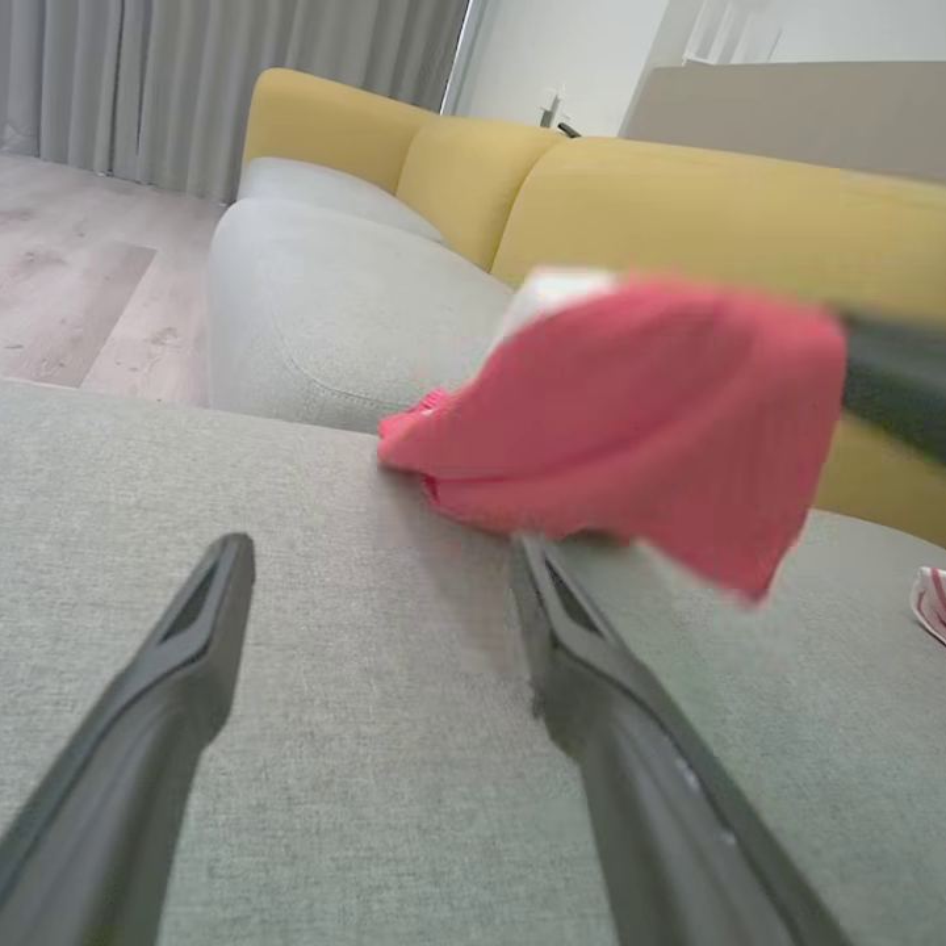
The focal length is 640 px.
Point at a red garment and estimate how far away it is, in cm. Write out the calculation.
Pixel: (636, 428)
Edges: (480, 373), (822, 462)
Apparent size = sqrt((822 - 480)^2 + (462 - 373)^2) = 353 px
Actual size: about 10.4 cm
Depth = focal length * actual size / apparent size = 640 * 10.4 / 353 = 18.9 cm
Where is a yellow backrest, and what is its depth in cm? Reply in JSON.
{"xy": [894, 247], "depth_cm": 66.1}
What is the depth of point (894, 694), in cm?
30.0
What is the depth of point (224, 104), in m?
3.121
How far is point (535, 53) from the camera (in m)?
2.299
